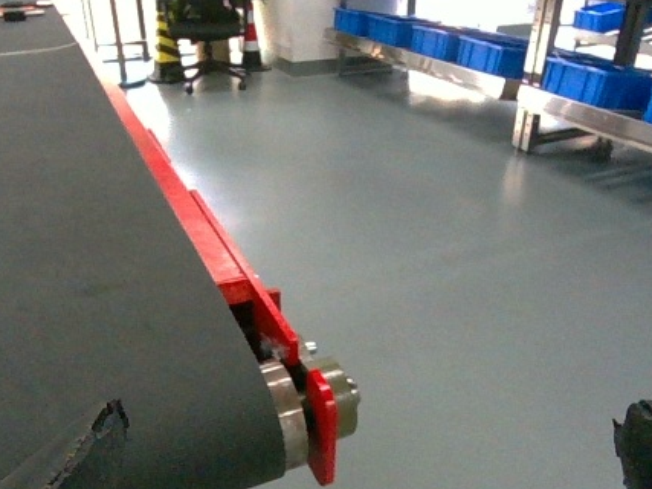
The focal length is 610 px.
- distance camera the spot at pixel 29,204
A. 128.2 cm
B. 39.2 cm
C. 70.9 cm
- C. 70.9 cm
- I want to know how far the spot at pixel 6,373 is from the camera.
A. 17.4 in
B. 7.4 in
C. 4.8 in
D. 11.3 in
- A. 17.4 in
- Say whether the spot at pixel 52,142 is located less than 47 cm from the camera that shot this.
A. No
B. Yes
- A. No
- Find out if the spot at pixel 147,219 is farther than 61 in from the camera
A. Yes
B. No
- B. No
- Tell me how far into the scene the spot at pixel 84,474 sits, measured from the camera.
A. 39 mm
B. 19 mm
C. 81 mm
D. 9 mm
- C. 81 mm
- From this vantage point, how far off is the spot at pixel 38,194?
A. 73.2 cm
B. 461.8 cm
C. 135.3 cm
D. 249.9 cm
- A. 73.2 cm
